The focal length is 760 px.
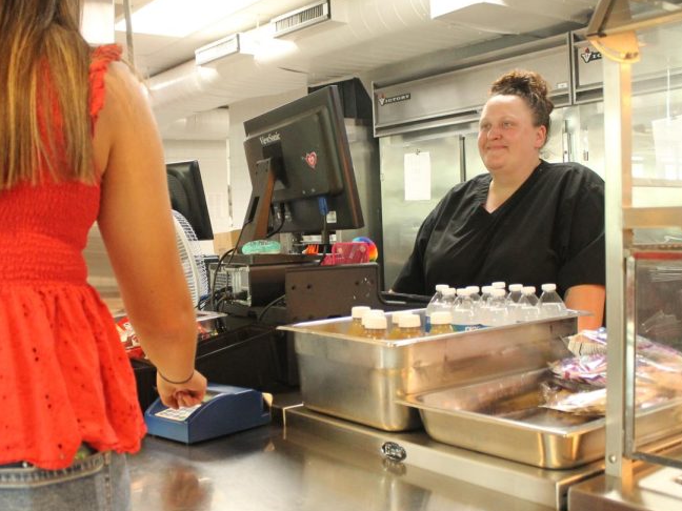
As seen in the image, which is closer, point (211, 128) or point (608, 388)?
point (608, 388)

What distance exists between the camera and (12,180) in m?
0.72

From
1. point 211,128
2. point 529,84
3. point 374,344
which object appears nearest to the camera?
point 374,344

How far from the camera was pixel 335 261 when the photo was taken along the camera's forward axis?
6.75ft

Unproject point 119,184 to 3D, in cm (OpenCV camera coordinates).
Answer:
(-24, -8, 83)

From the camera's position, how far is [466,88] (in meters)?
4.70

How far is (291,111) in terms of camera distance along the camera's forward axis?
211cm

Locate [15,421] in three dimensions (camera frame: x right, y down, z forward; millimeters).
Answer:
(-309, 157, 707)

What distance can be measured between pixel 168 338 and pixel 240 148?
6.48 metres

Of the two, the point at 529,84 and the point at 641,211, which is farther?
the point at 529,84

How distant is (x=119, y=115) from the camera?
2.64 ft

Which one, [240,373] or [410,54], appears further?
[410,54]

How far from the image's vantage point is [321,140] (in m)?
1.99

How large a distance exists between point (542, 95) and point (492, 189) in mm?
358

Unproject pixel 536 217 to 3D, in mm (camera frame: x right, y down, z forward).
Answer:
(620, -122, 2458)

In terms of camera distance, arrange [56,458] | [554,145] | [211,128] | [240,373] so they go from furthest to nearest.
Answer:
[211,128] → [554,145] → [240,373] → [56,458]

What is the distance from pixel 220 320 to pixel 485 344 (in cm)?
79

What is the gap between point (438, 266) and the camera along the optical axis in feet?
8.62

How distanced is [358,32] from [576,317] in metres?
3.37

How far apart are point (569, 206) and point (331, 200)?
818 mm

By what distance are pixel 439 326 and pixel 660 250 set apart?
0.48m

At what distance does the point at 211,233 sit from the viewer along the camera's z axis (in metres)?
3.25

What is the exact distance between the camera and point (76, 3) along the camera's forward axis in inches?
33.5
